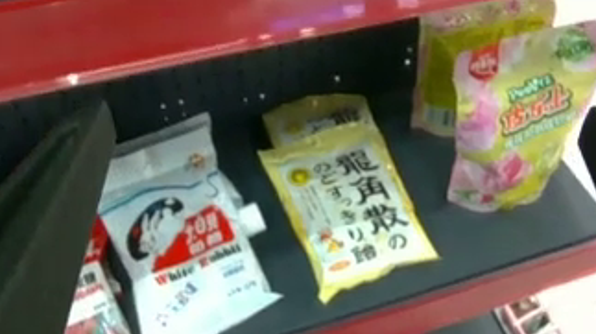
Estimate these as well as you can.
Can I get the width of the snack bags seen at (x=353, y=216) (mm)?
Approx. 126 millimeters.
